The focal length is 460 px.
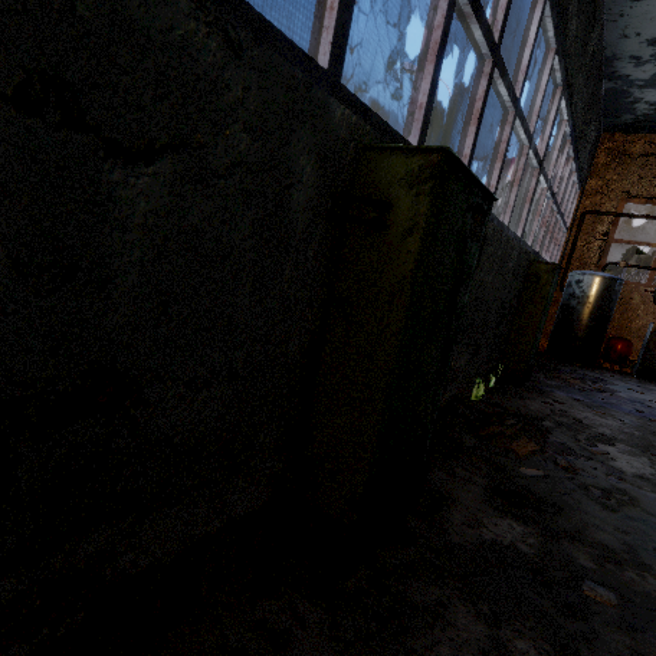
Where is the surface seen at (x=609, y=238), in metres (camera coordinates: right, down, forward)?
(8.59, -2.67, 15.45)

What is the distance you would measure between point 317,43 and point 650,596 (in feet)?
13.3

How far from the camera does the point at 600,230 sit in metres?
15.5

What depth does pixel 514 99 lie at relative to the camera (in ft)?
17.7

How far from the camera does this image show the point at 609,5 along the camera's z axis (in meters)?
9.02

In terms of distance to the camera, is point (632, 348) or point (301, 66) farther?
point (632, 348)

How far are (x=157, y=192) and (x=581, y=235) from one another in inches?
659

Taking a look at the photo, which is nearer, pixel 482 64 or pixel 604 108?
pixel 482 64

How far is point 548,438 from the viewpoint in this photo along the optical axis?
645 centimetres

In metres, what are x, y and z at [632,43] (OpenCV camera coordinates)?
(5.90, -5.52, 10.19)

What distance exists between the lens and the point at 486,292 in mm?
6653

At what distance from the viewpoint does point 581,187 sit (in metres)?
14.8

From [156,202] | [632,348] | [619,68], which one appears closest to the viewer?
[156,202]

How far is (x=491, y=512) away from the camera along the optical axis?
157 inches

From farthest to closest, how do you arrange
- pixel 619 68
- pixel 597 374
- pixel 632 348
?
pixel 632 348, pixel 597 374, pixel 619 68

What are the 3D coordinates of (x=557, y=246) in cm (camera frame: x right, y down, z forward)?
(633, -218, 1383)

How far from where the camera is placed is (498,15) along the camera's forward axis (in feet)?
14.3

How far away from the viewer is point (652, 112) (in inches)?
528

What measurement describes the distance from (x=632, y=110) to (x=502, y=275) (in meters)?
9.39

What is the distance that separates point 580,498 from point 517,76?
4546mm

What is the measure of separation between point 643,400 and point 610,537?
8145mm

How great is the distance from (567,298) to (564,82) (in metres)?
8.48

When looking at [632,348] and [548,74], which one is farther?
[632,348]
